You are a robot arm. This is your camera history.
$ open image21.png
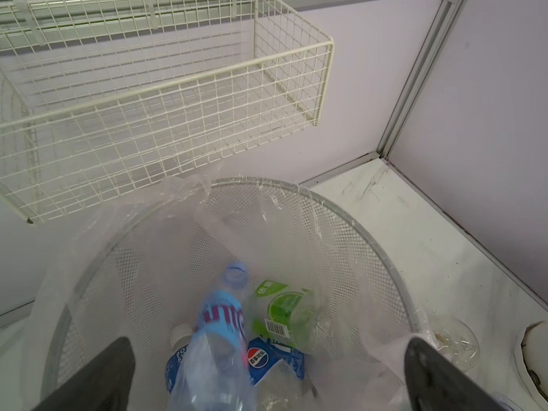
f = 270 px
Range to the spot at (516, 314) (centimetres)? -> approximately 51.1cm
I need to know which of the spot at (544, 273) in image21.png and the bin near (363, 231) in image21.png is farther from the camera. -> the spot at (544, 273) in image21.png
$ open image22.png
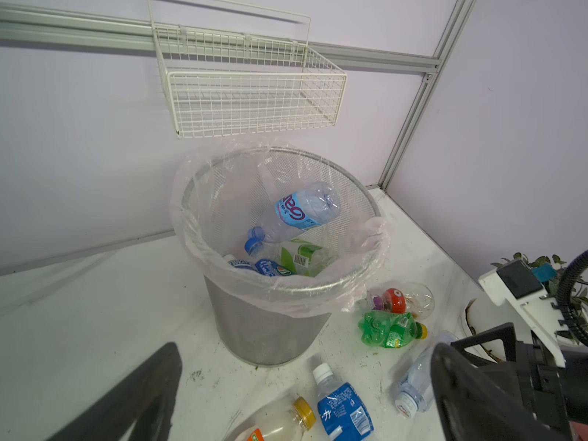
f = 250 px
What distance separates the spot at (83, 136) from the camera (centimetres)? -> approximately 44.4cm
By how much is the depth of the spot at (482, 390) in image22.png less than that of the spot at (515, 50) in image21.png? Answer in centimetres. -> 40.6cm
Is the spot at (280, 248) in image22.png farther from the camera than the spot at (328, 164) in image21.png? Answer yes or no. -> no
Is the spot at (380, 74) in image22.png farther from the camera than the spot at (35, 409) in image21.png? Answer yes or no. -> yes
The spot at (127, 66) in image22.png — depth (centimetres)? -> approximately 40.5cm
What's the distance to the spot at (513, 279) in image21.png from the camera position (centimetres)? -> approximately 55.5cm
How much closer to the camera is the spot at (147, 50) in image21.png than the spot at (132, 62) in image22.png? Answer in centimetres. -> 9.8cm
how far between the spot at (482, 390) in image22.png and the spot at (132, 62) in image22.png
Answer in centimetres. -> approximately 53.3cm
